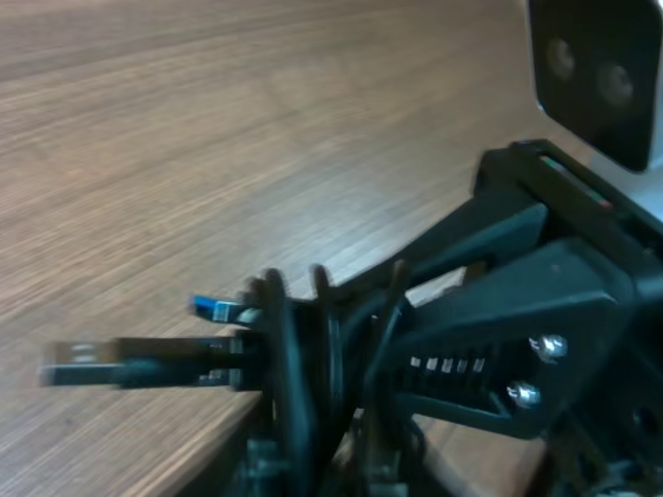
Operator: Please tell me the depth of the spot at 376,160 as seen from the camera. Use cm. Round it.
Robot: 45cm
Operator: What depth would a depth sensor at the camera report for the spot at 584,245? Use cm. Round it.
Robot: 11cm
Operator: Hey, which is nearer the camera, the spot at 554,113 or the spot at 303,60?
Robot: the spot at 554,113
Operator: What's the depth of the spot at 535,304 in this frame? Use cm. Round it.
Robot: 11cm
Operator: Along the viewing direction, how far away is the spot at 493,311? Use cm. Round it.
Robot: 11cm
Operator: Estimate depth: the spot at 236,49. Use cm. Round it.
Robot: 42cm
